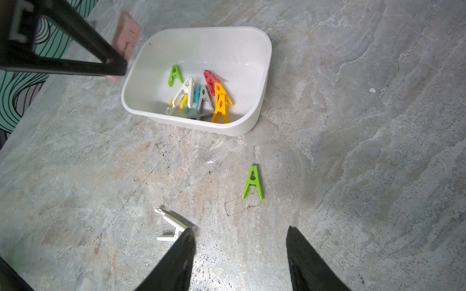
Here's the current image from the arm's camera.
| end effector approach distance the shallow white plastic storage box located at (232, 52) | 28.5 cm. |
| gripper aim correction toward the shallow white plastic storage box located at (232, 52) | 1.2 cm to the left and 9.4 cm up. |
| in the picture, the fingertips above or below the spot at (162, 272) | Above. |
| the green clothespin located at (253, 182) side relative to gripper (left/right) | Right. |
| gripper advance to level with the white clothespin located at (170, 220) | 10.7 cm. |
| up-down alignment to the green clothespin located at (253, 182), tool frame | 6.7 cm down. |
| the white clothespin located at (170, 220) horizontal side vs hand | Left. |
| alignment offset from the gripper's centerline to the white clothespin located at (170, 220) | 10.1 cm to the left and 11.7 cm down. |
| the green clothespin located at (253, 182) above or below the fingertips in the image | Above. |
